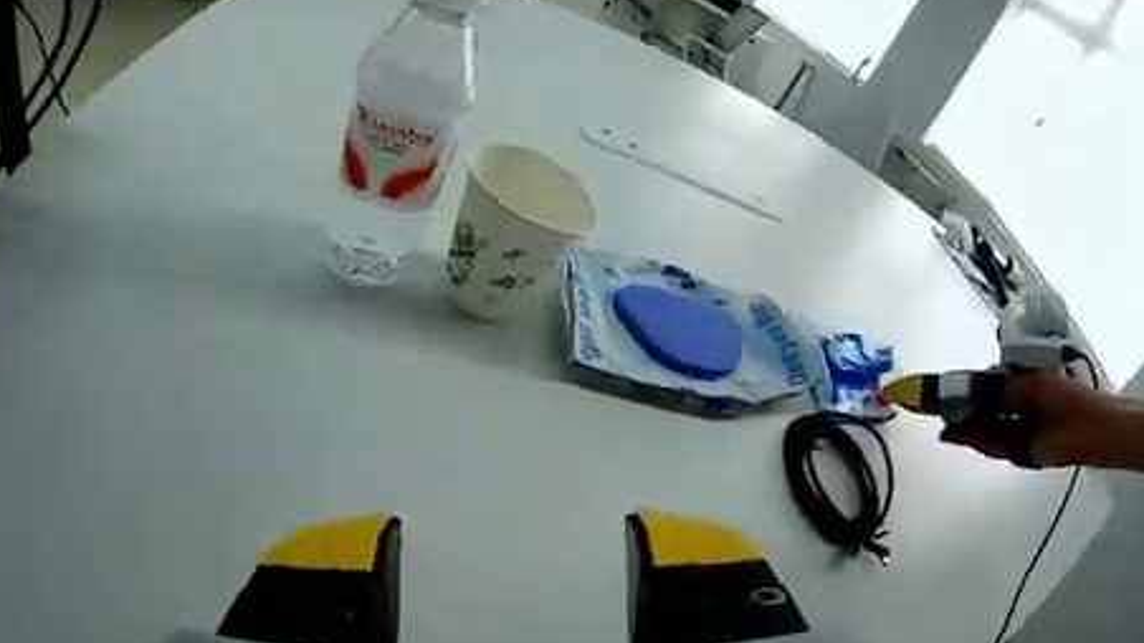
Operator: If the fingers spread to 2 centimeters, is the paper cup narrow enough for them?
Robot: No
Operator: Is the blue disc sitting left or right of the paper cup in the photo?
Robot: Right
